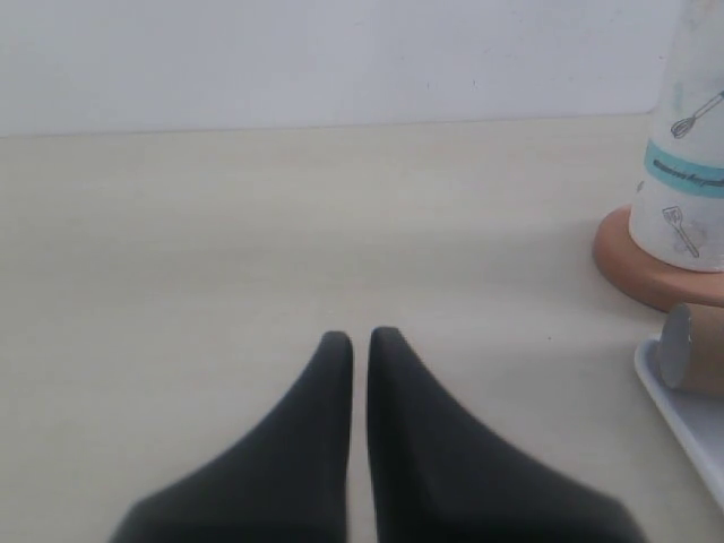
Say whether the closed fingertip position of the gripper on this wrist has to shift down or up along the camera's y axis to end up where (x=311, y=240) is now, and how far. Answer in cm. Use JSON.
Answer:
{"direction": "up", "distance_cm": 3.7}

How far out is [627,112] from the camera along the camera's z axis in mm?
640

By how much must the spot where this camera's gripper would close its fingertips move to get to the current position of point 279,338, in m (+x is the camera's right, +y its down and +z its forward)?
(-0.054, 0.029, 0.244)

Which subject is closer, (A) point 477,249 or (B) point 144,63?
(A) point 477,249

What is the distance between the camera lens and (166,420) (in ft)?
1.03

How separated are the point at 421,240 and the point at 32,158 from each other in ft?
1.43

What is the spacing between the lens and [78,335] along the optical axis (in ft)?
1.23

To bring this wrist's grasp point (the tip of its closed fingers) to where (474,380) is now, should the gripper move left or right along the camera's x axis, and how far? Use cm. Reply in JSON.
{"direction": "right", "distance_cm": 6.6}

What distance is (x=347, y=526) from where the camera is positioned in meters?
0.26

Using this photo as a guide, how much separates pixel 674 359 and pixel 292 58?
1.519 ft

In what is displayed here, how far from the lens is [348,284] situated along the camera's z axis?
0.41m

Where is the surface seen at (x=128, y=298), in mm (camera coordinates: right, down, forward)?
(-166, 37, 403)

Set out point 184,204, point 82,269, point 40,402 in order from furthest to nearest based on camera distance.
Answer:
point 184,204 > point 82,269 > point 40,402

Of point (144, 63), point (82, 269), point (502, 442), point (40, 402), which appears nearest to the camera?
point (502, 442)

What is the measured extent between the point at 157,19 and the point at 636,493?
575 millimetres

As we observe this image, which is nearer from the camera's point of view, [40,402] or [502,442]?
[502,442]

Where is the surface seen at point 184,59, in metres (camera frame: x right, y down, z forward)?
(-0.186, -0.199, 0.598)

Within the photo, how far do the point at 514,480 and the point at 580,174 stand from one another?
0.52 metres

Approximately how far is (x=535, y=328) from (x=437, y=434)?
0.31 m

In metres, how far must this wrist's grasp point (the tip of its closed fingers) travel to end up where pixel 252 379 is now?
0.23

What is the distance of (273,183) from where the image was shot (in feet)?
1.77

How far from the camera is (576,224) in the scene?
463mm

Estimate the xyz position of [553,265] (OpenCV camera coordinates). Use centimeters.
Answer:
(14.5, 1.4, 41.9)

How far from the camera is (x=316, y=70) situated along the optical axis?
0.61 meters

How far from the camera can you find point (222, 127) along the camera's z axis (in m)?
0.64

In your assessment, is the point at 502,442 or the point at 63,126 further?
the point at 63,126

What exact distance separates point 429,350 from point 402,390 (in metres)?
0.27
